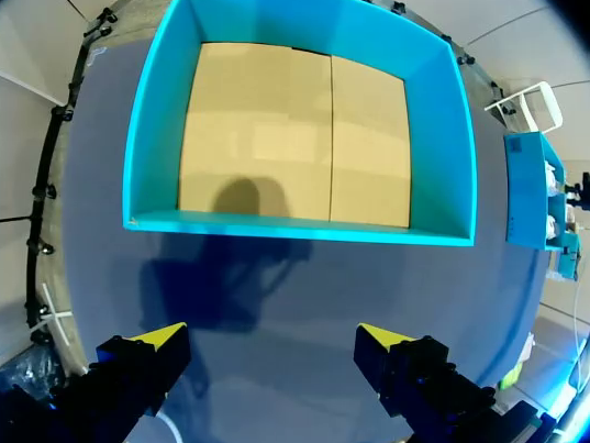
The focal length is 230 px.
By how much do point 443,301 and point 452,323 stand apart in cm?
8.7

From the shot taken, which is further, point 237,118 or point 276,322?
point 276,322

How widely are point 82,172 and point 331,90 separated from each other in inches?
16.37

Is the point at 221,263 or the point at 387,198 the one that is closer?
the point at 221,263

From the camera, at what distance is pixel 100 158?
0.256m

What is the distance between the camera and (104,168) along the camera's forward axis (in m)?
0.260

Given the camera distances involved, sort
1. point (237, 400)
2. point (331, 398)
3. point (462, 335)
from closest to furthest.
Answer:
1. point (237, 400)
2. point (331, 398)
3. point (462, 335)

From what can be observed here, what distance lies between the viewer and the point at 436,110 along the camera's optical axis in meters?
0.278

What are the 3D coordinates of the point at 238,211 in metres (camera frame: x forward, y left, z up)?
(0.304, 0.074, 0.014)

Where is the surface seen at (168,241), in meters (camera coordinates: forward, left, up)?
(0.289, 0.175, -0.025)

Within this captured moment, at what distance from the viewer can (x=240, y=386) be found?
12.71 inches

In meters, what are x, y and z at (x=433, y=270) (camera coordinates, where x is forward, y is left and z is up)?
(0.382, -0.267, -0.088)

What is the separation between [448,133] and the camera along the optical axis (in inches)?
10.26

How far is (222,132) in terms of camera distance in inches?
11.49

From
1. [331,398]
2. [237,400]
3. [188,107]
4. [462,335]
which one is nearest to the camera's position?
[188,107]

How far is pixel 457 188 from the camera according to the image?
252 mm

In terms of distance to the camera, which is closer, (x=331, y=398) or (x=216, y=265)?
(x=216, y=265)

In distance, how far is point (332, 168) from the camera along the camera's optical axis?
32.6 cm

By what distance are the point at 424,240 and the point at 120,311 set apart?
43.6cm

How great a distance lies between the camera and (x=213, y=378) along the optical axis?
0.313 metres

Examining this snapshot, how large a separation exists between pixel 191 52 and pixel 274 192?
245mm

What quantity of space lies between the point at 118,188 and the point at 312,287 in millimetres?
329

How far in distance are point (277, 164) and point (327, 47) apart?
21.7cm
